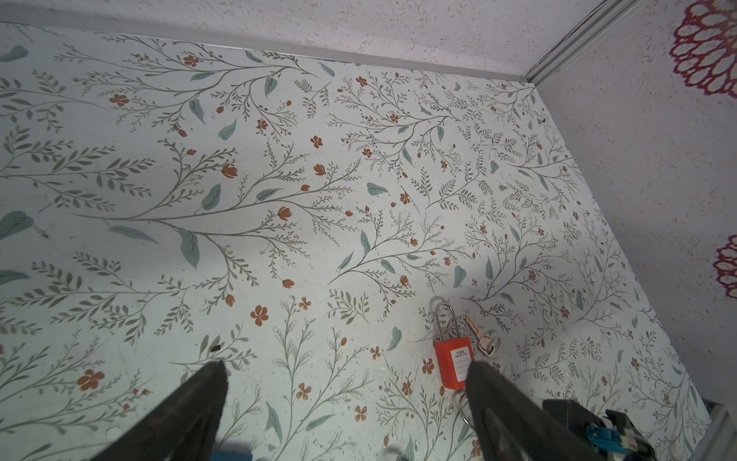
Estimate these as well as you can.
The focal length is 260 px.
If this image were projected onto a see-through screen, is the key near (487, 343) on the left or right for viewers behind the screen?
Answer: Left.
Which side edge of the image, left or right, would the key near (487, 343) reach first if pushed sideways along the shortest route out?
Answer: Right.
